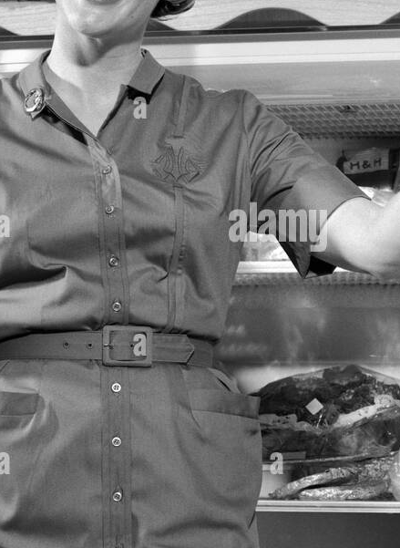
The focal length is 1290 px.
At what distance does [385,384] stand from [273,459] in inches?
9.7

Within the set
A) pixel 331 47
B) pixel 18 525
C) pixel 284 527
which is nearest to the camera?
pixel 18 525

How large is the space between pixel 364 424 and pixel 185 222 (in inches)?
30.8

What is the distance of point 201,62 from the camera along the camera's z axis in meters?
2.03

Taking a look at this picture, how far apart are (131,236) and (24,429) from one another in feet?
0.88

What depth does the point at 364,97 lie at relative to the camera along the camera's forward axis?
214cm

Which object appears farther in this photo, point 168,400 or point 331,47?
point 331,47

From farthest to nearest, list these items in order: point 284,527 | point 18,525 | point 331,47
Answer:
point 284,527 > point 331,47 > point 18,525

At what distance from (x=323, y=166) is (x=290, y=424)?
77 cm

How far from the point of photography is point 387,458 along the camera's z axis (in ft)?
7.32

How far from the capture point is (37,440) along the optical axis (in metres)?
1.58

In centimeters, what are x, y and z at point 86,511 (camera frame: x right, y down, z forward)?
(-14, 29, 157)

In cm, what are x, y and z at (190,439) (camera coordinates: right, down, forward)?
(-1, 20, 159)

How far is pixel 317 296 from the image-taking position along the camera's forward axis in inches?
98.4

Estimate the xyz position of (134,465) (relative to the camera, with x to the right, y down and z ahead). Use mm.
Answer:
(-79, 231, 1573)

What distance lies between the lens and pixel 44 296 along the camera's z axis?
1599mm

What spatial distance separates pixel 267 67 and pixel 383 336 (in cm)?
69

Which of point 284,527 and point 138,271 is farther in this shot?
point 284,527

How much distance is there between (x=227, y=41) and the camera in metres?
2.02

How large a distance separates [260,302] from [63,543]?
1.01m

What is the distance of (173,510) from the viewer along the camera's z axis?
157cm

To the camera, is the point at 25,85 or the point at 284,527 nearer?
the point at 25,85

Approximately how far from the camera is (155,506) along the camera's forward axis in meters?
1.57
